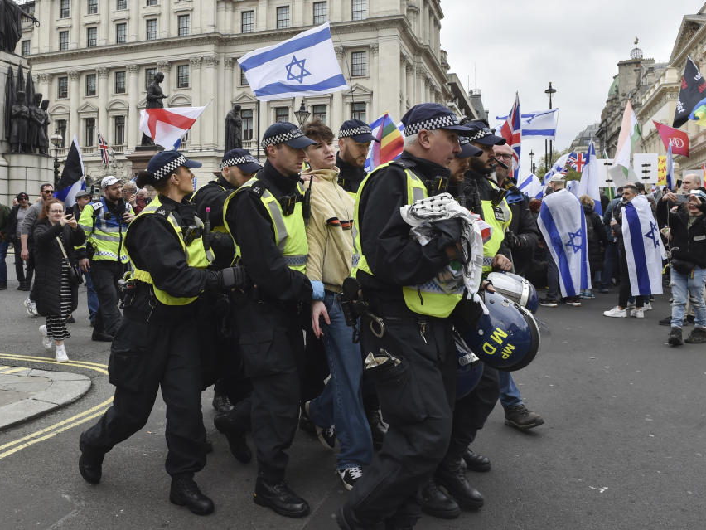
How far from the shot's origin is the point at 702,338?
7778mm

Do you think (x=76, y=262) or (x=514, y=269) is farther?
(x=76, y=262)

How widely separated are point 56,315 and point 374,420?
4.18m

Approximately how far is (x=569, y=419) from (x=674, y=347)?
11.5ft

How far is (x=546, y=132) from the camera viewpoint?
1312cm

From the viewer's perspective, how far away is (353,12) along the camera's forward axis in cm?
5366

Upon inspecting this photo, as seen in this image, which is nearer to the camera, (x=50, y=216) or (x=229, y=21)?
(x=50, y=216)

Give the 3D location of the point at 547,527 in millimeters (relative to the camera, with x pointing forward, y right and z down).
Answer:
(3142, 986, 1329)

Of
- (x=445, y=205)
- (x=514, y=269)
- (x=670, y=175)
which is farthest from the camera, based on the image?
(x=670, y=175)

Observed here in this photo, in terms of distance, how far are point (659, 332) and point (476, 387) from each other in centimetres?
627

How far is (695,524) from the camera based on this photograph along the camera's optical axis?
3152mm

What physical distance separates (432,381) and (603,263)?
11757 mm

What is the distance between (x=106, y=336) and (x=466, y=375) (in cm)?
602

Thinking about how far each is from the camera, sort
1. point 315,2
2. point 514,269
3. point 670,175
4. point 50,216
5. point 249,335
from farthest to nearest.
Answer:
point 315,2
point 670,175
point 50,216
point 514,269
point 249,335

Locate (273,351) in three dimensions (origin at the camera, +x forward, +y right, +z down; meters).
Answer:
(3.33, -0.43, 0.46)

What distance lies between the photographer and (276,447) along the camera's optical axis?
10.8 feet

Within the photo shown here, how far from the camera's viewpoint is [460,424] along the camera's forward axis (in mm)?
3454

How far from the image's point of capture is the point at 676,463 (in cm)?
398

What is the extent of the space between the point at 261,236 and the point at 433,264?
108cm

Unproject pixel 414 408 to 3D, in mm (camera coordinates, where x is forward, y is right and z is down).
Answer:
(2658, 265, 616)

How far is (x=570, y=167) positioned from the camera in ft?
65.3

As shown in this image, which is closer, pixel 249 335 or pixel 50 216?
pixel 249 335

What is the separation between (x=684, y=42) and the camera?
49394mm
